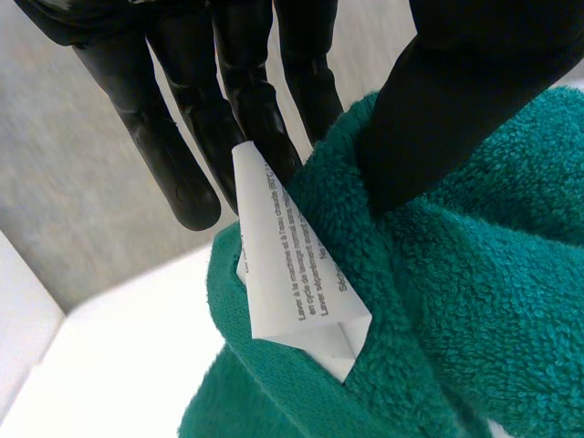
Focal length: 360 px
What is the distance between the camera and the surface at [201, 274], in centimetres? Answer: Roughly 60.2 centimetres.
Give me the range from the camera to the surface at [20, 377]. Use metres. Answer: Roughly 0.478 metres.
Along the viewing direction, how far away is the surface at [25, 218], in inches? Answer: Roughly 23.9 inches.
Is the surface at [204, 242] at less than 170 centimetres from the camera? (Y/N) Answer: Y.
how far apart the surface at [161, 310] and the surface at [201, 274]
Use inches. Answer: Roughly 3.6 inches.
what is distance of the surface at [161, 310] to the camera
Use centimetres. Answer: Roughly 53.6 centimetres.
